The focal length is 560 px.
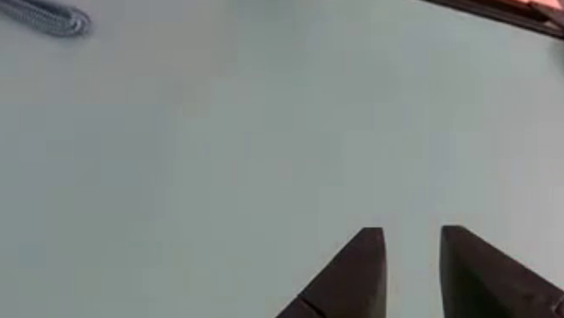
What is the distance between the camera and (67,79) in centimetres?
40.1

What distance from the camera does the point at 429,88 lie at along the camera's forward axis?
484 millimetres

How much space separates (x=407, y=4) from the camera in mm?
607

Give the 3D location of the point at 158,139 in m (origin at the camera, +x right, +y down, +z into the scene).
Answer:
(-0.076, -0.013, 0.371)

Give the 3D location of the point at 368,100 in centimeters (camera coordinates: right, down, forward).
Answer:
(7.2, -4.8, 45.1)

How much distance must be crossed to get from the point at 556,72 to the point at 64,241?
0.498m

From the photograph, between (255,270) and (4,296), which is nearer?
(4,296)

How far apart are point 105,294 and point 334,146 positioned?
18.4 centimetres

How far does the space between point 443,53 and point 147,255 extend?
0.363 m

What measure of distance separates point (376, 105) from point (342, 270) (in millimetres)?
375

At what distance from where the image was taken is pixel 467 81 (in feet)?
1.660

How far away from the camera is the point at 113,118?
379mm

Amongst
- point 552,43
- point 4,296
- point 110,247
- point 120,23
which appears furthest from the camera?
point 552,43

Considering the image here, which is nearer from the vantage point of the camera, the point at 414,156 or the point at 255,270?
the point at 255,270

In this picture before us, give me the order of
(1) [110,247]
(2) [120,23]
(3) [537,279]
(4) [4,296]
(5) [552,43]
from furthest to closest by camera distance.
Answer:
1. (5) [552,43]
2. (2) [120,23]
3. (1) [110,247]
4. (4) [4,296]
5. (3) [537,279]

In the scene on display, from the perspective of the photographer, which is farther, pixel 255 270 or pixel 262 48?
pixel 262 48

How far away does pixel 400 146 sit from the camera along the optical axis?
1.353 ft

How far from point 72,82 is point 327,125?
0.574 ft

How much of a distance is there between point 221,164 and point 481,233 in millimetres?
176

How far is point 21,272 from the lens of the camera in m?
0.284

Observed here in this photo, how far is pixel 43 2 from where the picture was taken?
0.449m

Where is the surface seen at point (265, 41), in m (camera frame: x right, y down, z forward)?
(-0.011, -0.101, 0.487)

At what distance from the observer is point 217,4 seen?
1.700 feet
